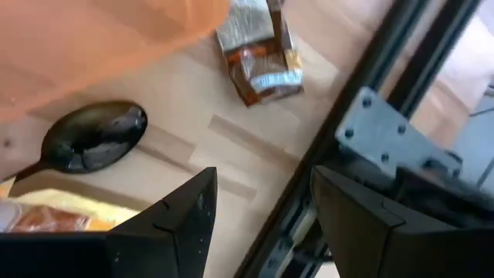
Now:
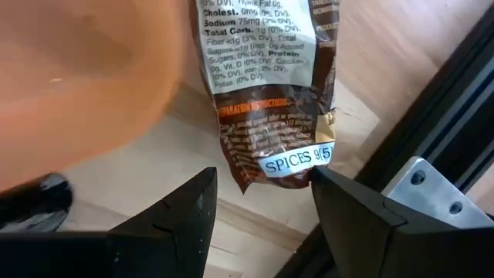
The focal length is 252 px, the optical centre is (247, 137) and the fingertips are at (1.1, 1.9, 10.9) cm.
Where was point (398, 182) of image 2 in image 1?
[354, 105]
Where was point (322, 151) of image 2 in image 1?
[293, 76]
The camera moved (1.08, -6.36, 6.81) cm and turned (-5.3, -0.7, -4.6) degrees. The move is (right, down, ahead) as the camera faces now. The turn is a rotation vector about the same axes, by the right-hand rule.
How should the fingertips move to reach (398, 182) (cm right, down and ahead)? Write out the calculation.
In image 1: (354, 105)
Lens distortion: small
Corrected for the turn = (354, 105) rotated by (5.3, 0.7, 4.6) degrees = (362, 90)
Parallax in y = 90 - 182 = -92 px
Pixels from centre = 90 - 137 = -47 px
Depth = (focal length * move down - pixels from centre * move ahead) / parallax = (252 * (-6.36) - (-47) * 6.81) / (-92) = (-1602.72 - (-320.07)) / (-92) = -1282.65 / (-92) = 13.9 cm
Right of the camera ≈ 8.5 cm
Down from the camera ≈ 2.5 cm
From the fingertips = (right, down, depth) - fingertips = (8.5, 2.5, 13.9) - (1.1, 1.9, 10.9) = (7.4, 0.6, 3.0) cm
Would the fingertips close on that exact spot? no
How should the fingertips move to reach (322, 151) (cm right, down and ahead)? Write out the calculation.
In image 1: (293, 76)
Lens distortion: small
Corrected for the turn = (293, 76) rotated by (5.3, 0.7, 4.6) degrees = (303, 55)
Parallax in y = 55 - 151 = -96 px
Pixels from centre = 55 - 137 = -82 px
Depth = (focal length * move down - pixels from centre * move ahead) / parallax = (252 * (-6.36) - (-82) * 6.81) / (-96) = (-1602.72 - (-558.42)) / (-96) = -1044.3 / (-96) = 10.9 cm
Right of the camera = (x - centre x) * depth / focal length = (322 - 247) * 10.9 / 252 = 3.2 cm
Down from the camera = (y - centre y) * depth / focal length = (151 - 137) * 10.9 / 252 = 0.6 cm
From the fingertips = (right, down, depth) - fingertips = (3.2, 0.6, 10.9) - (1.1, 1.9, 10.9) = (2.1, -1.3, 0.0) cm
Would the fingertips close on that exact spot? maybe
